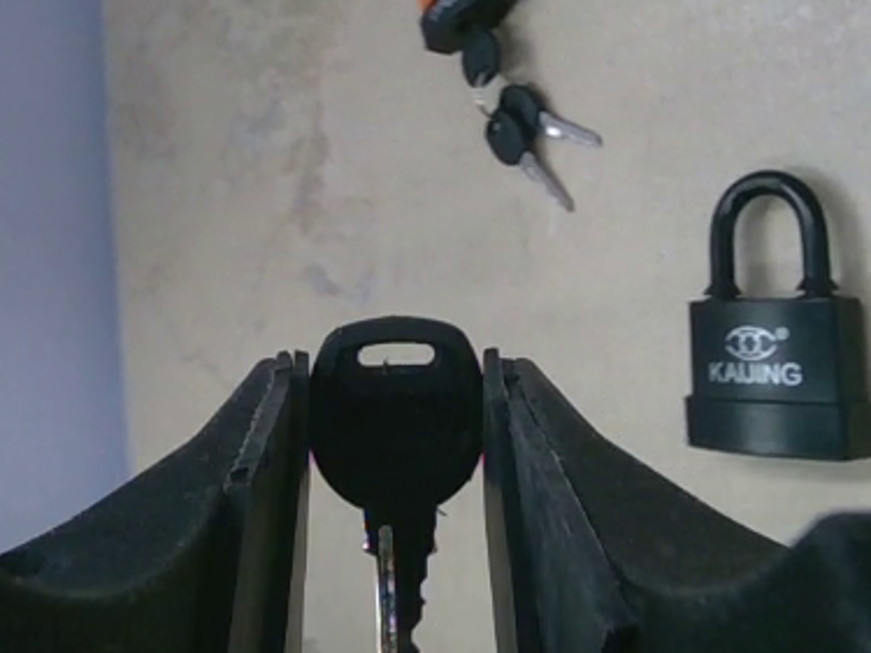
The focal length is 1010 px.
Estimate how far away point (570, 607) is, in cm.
7.0
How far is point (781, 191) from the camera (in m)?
0.318
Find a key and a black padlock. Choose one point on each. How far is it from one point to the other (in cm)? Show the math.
Key: pixel (393, 410), depth ≈ 14.3 cm
Black padlock: pixel (776, 403), depth ≈ 30.1 cm
Offset in the image plane ≈ 11.6 cm
Depth offset = 30.1 - 14.3 = 15.8 cm
Distance = √(offset in the image plane² + depth offset²) = √(11.6² + 15.8²) = 19.6 cm
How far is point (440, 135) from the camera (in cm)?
46.9
